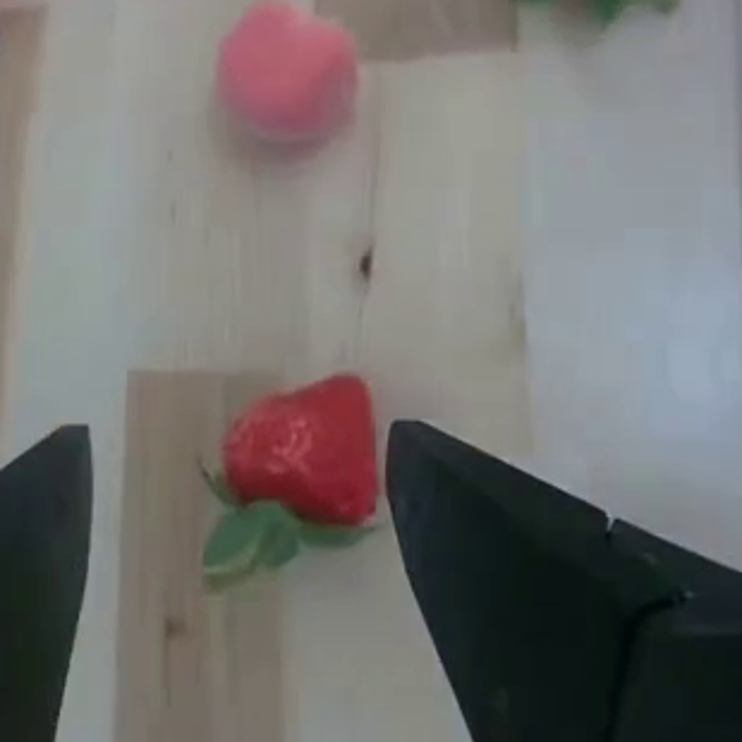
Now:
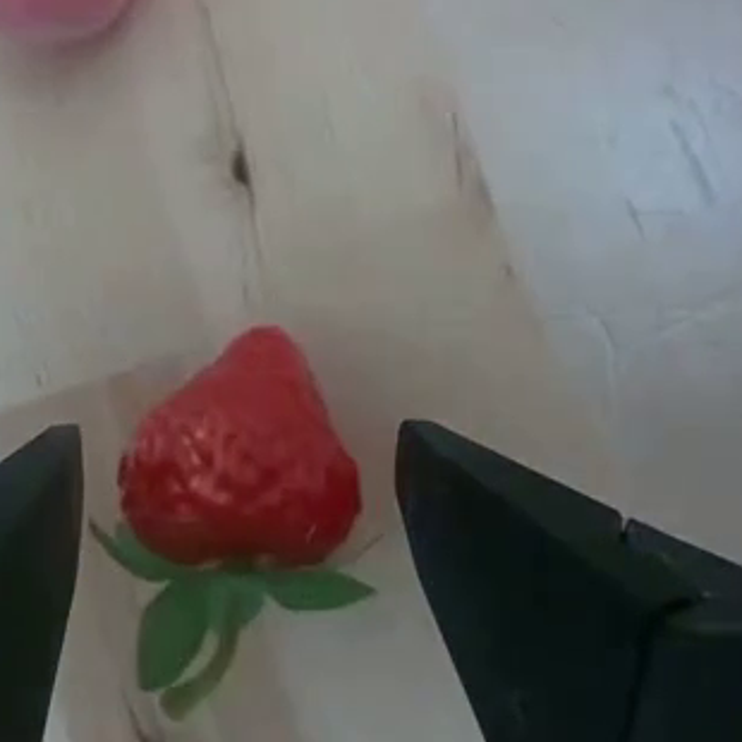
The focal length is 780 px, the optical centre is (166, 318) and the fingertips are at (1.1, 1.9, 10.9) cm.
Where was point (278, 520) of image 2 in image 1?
[329, 493]
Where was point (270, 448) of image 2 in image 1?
[337, 450]
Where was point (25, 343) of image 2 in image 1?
[175, 334]
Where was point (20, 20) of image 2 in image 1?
[257, 125]
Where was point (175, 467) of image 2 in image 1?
[276, 440]
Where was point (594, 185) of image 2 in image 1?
[597, 352]
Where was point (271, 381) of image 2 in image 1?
[347, 409]
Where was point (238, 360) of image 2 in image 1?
[330, 388]
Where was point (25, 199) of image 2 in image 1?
[208, 236]
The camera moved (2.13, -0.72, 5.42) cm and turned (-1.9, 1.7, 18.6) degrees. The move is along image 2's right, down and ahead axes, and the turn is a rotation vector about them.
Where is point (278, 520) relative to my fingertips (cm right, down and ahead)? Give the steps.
In image 1: (329, 493)
Lens distortion: small
Without the rotation = (329, 493) rotated by (1.9, -1.7, -18.6) degrees = (347, 409)
Parallax in y = 409 - 520 = -111 px
Pixels from centre = 409 - 318 = 91 px
Depth = (focal length * move down - pixels from centre * move ahead) / parallax = (780 * (-0.72) - 91 * 5.42) / (-111) = (-561.6 - 493.22) / (-111) = -1054.82 / (-111) = 9.5 cm
Right of the camera = (x - centre x) * depth / focal length = (278 - 166) * 9.5 / 780 = 1.4 cm
Down from the camera = (y - centre y) * depth / focal length = (520 - 318) * 9.5 / 780 = 2.5 cm
Offset = (right, down, depth) - fingertips = (1.4, 2.5, 9.5) - (1.1, 1.9, 10.9) = (0.3, 0.6, -1.4) cm
Is that point where the fingertips would close? yes
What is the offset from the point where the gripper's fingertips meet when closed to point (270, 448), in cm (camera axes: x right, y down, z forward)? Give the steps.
In image 1: (337, 450)
Lens distortion: small
Without the rotation = (337, 450) rotated by (1.9, -1.7, -18.6) degrees = (341, 366)
Parallax in y = 366 - 448 = -82 px
Pixels from centre = 366 - 318 = 48 px
Depth = (focal length * move down - pixels from centre * move ahead) / parallax = (780 * (-0.72) - 48 * 5.42) / (-82) = (-561.6 - 260.16) / (-82) = -821.76 / (-82) = 10.0 cm
Right of the camera = (x - centre x) * depth / focal length = (270 - 166) * 10.0 / 780 = 1.3 cm
Down from the camera = (y - centre y) * depth / focal length = (448 - 318) * 10.0 / 780 = 1.7 cm
Offset = (right, down, depth) - fingertips = (1.3, 1.7, 10.0) - (1.1, 1.9, 10.9) = (0.2, -0.2, -0.9) cm
Is that point where the fingertips would close? yes
